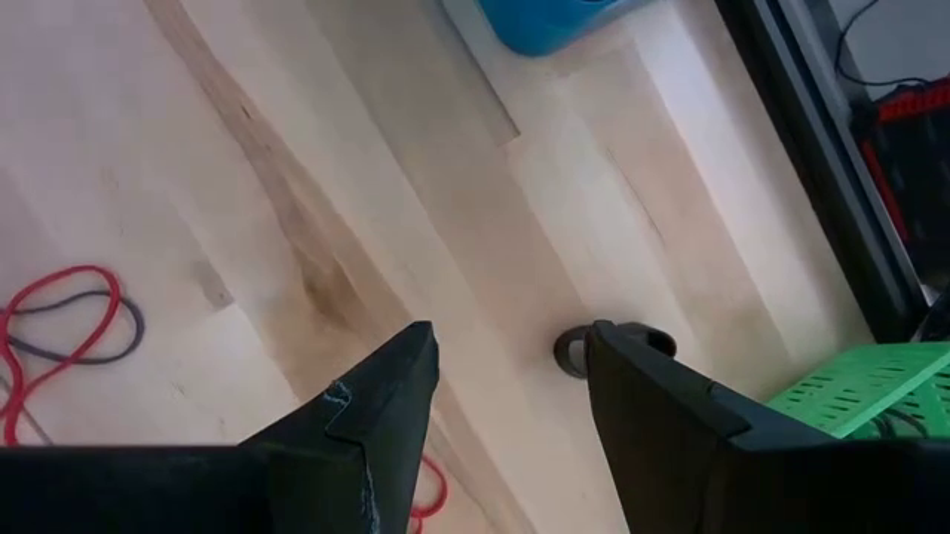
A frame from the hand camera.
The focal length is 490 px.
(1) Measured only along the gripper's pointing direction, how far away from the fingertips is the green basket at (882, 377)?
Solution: The axial distance from the jaws to the green basket at (882, 377) is 8.8 cm.
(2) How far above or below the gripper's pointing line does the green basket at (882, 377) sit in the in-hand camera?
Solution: To bring the jaws onto the green basket at (882, 377) vertically in the wrist view, the gripper should travel 6.9 cm down.
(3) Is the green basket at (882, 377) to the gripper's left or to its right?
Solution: For alignment with the green basket at (882, 377), the direction of travel is right.
